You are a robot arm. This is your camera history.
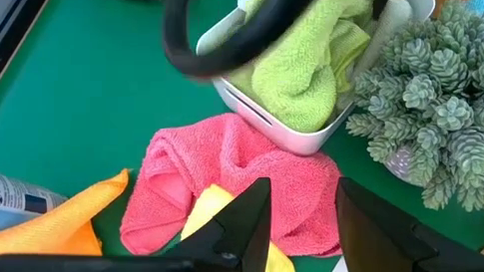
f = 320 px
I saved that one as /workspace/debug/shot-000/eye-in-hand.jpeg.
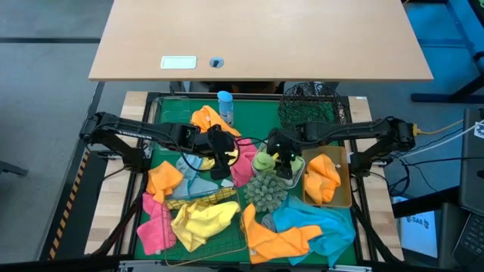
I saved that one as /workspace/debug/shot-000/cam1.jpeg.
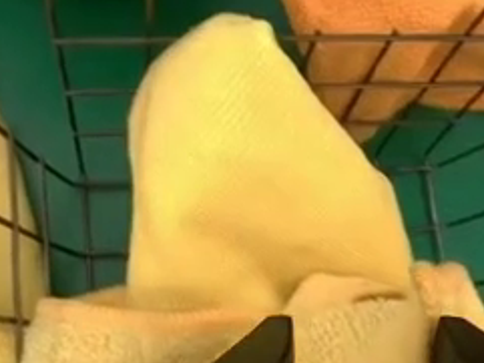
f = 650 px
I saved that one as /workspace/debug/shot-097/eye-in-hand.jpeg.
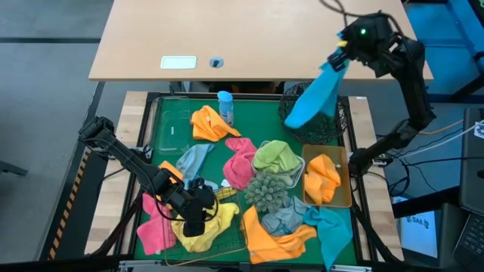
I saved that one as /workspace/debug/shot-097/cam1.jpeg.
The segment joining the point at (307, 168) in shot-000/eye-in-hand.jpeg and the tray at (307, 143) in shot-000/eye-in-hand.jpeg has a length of 0.035 m.
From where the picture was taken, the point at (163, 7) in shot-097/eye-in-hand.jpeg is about 0.300 m away.
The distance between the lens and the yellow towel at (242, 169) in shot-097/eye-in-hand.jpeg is 0.164 m.
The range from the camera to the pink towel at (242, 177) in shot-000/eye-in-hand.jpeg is 0.269 m.
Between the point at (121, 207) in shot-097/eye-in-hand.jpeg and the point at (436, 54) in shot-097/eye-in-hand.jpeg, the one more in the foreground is the point at (436, 54) in shot-097/eye-in-hand.jpeg.
